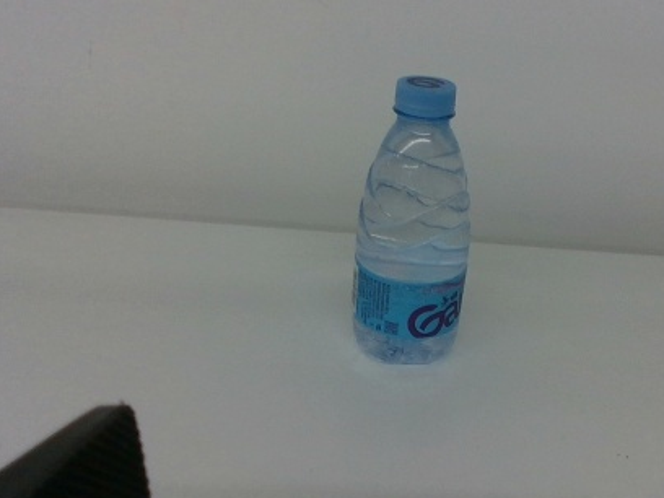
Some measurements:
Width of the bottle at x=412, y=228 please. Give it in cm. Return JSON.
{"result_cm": 6.1}
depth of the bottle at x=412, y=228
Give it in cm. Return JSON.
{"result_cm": 38.7}
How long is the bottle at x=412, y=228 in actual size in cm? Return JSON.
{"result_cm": 15.9}
